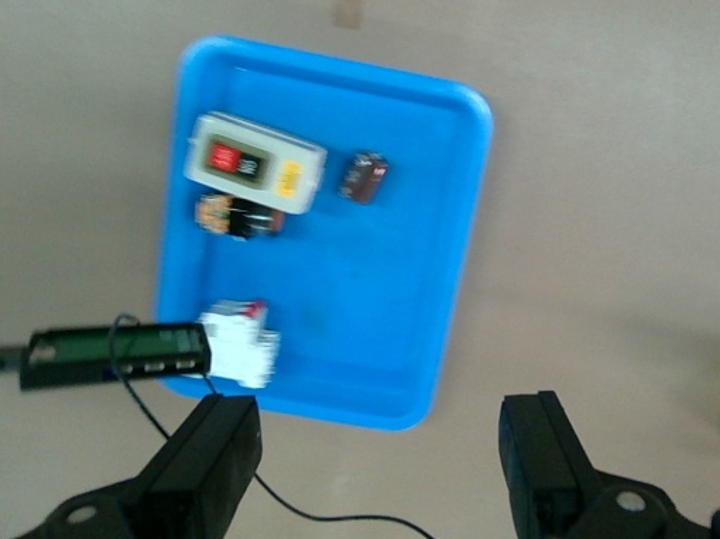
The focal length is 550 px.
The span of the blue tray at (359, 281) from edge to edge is 26.4 cm.
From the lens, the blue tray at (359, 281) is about 52.1 cm away.
